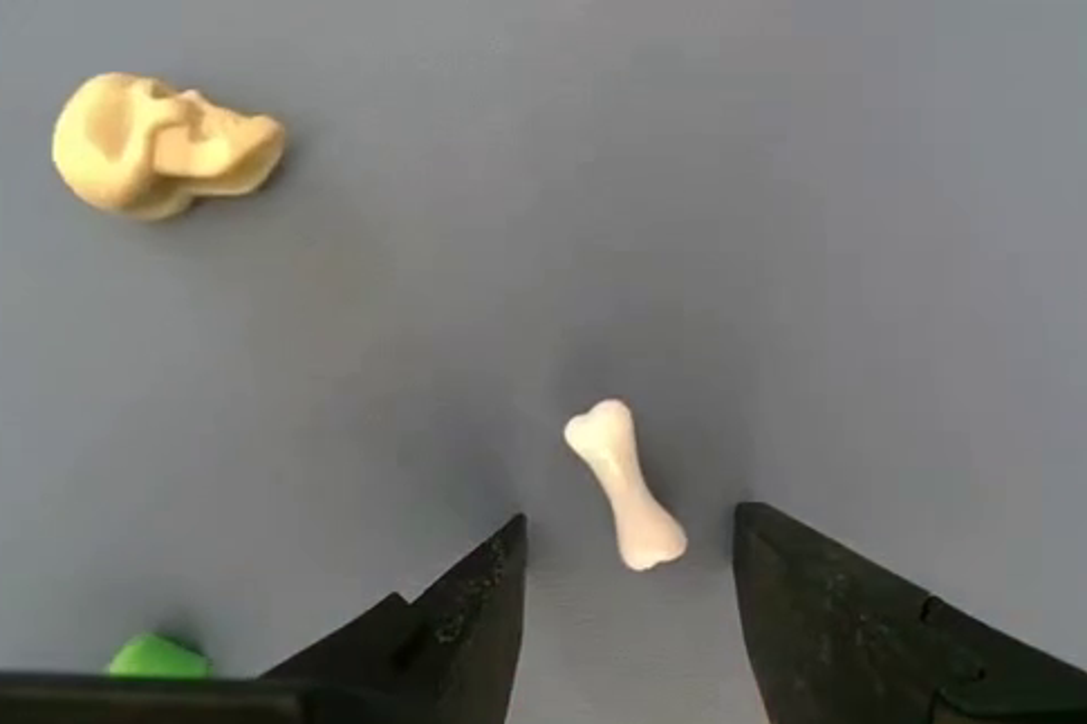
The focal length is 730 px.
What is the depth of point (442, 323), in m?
0.098
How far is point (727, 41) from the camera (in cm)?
9.2
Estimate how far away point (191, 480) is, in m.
0.101
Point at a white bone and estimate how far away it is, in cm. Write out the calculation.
Location: (624, 485)
Opposite edges: (589, 409), (662, 560)
Size in the image = sqrt((662 - 589)**2 + (560 - 409)**2) = 168 px
Real size ~ 2.4 cm
Depth = focal length * real size / size in the image = 730 * 2.4 / 168 = 10.4 cm
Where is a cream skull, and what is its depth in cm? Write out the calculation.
Location: (162, 146)
Opposite edges: (147, 218), (183, 91)
Size in the image = sqrt((183 - 147)**2 + (218 - 91)**2) = 132 px
Real size ~ 1.6 cm
Depth = focal length * real size / size in the image = 730 * 1.6 / 132 = 8.8 cm
